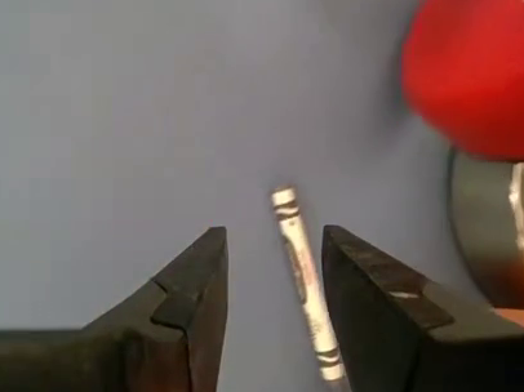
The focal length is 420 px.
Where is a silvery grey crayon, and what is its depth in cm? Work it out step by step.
Position in the image: (303, 283)
Edges: (281, 189), (336, 382)
Span in the image = sqrt((336 - 281)^2 + (382 - 189)^2) = 201 px
True span ≈ 8.4 cm
Distance = focal length * true span / span in the image = 420 * 8.4 / 201 = 17.6 cm
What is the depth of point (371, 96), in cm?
19.4
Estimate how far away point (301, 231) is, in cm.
17.6
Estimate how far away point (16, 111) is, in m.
0.15
